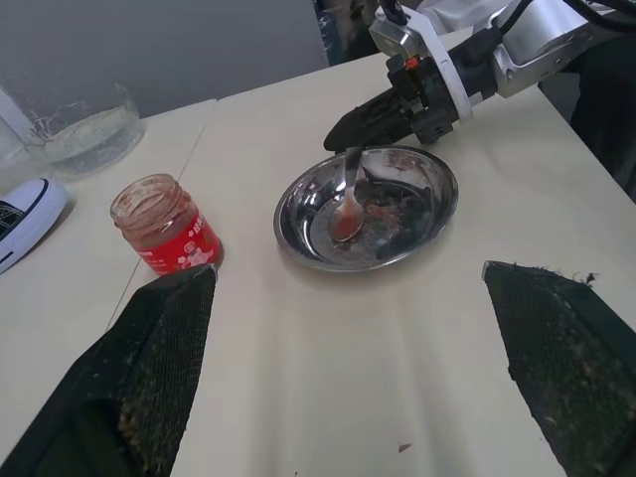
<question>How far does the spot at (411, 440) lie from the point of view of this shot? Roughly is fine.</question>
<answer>About 20 cm.</answer>
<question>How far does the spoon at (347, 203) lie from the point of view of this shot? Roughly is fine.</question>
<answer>About 33 cm.</answer>
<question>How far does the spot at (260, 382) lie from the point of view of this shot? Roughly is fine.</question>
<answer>About 24 cm.</answer>
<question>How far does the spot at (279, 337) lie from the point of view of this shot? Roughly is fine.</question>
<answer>About 26 cm.</answer>
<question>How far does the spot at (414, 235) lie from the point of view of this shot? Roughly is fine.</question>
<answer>About 29 cm.</answer>
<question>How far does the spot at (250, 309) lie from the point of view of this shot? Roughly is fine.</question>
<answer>About 29 cm.</answer>
